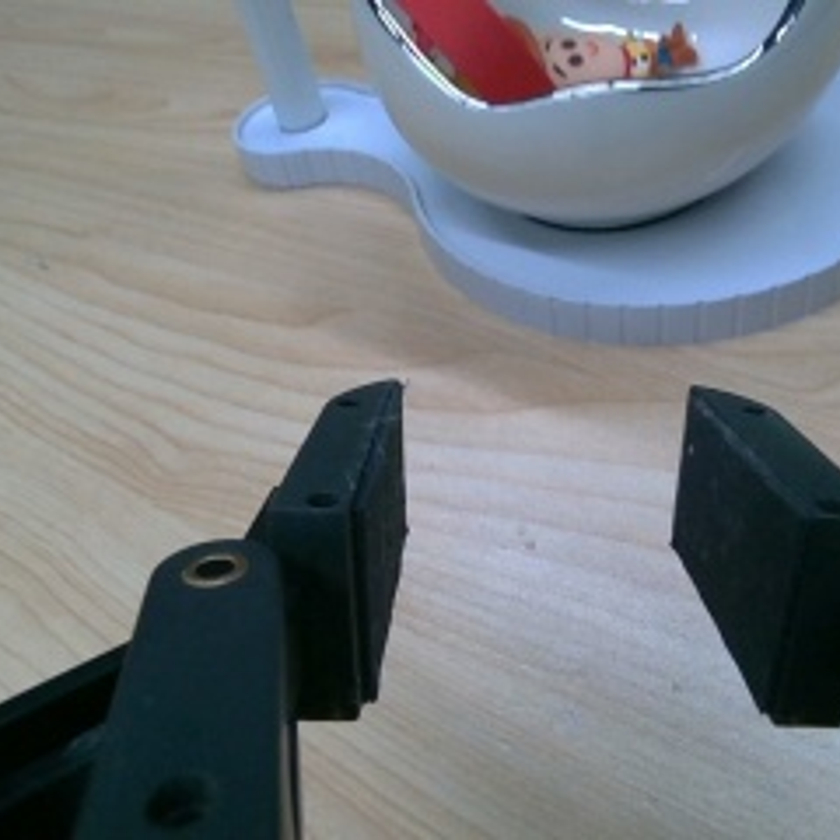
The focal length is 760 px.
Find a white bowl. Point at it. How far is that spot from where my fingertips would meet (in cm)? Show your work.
Where the fingertips would meet: pixel (541, 464), depth ≈ 11.2 cm
White bowl: pixel (593, 155), depth ≈ 18.1 cm
Ahead = object depth - fingertip depth = 18.1 - 11.2 = 6.9 cm
Right of the fingertips ≈ 1.8 cm
Down from the fingertips ≈ -6.9 cm
Straight-line distance = sqrt(ahead^2 + right^2 + down^2) = sqrt(6.9^2 + 1.8^2 + (-6.9)^2) = 9.9 cm
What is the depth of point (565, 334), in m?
0.22
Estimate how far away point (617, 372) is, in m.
0.21
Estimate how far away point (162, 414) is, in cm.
23.2
